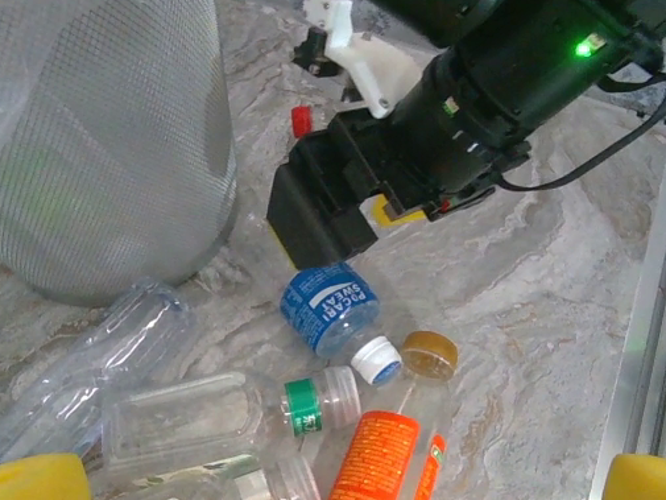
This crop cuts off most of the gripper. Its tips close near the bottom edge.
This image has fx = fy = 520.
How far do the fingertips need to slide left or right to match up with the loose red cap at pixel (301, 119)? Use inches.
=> 1.6 inches left to line up with the loose red cap at pixel (301, 119).
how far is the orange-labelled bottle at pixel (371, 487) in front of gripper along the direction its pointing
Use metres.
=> About 0.148 metres along the axis.
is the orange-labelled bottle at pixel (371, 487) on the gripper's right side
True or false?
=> true
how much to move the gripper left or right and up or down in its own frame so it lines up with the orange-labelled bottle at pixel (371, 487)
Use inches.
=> Aligning the claw with the orange-labelled bottle at pixel (371, 487) in the gripper's own frame takes 0.6 inches right and 6.2 inches down.
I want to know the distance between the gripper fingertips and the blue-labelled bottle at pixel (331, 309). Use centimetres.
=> Estimated at 26.3 centimetres.
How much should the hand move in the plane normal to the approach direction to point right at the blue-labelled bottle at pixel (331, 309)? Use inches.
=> Aligning the claw with the blue-labelled bottle at pixel (331, 309) in the gripper frame takes 0.3 inches left and 3.7 inches down.
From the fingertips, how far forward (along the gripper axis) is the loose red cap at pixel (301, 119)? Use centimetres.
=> Roughly 43.8 centimetres ahead of the tips.
